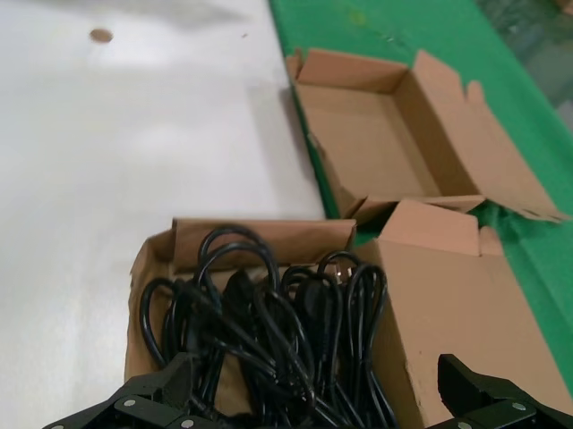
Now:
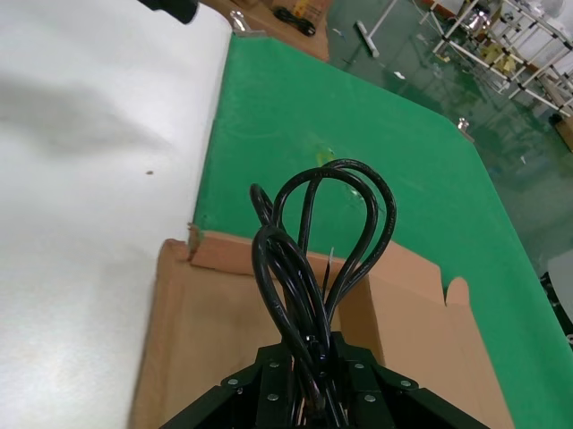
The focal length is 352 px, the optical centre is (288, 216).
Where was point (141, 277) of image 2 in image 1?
[270, 93]
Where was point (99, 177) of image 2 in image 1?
[218, 40]
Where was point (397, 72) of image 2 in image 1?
out of view
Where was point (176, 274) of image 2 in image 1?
[293, 85]
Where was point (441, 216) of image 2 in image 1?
[452, 49]
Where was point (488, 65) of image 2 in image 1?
out of view
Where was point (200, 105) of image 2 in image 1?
out of view
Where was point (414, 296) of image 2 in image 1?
[445, 91]
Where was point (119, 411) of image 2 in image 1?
[291, 154]
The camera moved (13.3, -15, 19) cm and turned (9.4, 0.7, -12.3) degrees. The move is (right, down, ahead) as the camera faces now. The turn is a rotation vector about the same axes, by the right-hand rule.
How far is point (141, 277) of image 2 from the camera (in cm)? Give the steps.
In image 1: (270, 93)
Lens distortion: small
With the camera's turn undone = (270, 93) rotated by (-9.4, -0.7, 12.3) degrees = (286, 153)
Disparity in x = 286 - 141 = 145 px
Pixels from centre = 286 - 288 = -2 px
Depth = (focal length * move right - pixels from centre * move ahead) / disparity = (352 * 13.3 - (-2) * 19) / 145 = (4681.6 - (-38)) / 145 = 4719.6 / 145 = 32.5 cm
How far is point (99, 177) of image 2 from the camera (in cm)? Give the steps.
In image 1: (218, 40)
Lens distortion: small
With the camera's turn undone = (218, 40) rotated by (-9.4, -0.7, 12.3) degrees = (249, 96)
Disparity in x = 249 - 99 = 150 px
Pixels from centre = 249 - 288 = -39 px
Depth = (focal length * move right - pixels from centre * move ahead) / disparity = (352 * 13.3 - (-39) * 19) / 150 = (4681.6 - (-741)) / 150 = 5422.6 / 150 = 36.2 cm
